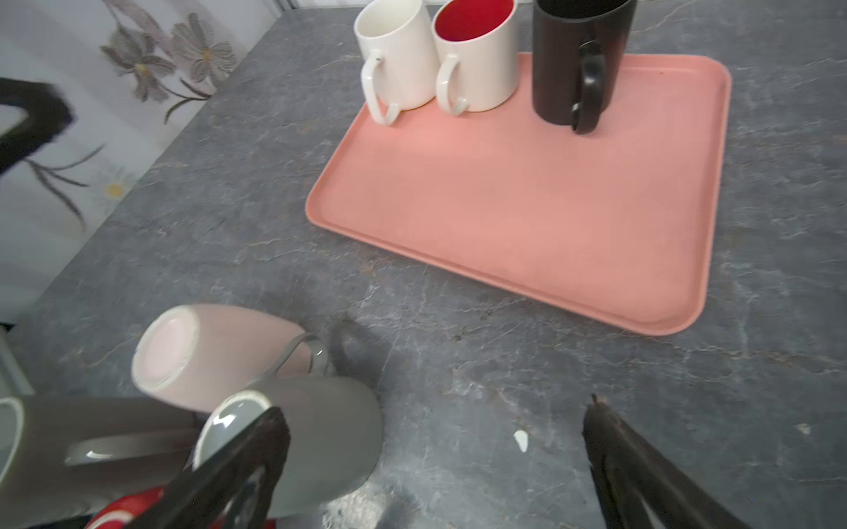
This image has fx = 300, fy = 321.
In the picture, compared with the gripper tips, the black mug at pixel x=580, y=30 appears higher.
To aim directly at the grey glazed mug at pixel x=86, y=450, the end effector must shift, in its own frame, down.
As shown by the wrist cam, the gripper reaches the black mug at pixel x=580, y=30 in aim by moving up.
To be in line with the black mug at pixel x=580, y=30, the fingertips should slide 11.6 centimeters to the right.
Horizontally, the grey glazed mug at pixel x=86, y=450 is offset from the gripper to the left.
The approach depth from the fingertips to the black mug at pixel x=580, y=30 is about 21.6 centimeters.
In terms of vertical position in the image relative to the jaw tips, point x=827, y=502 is further down.
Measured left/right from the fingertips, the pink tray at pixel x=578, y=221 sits 12.9 centimeters to the right.
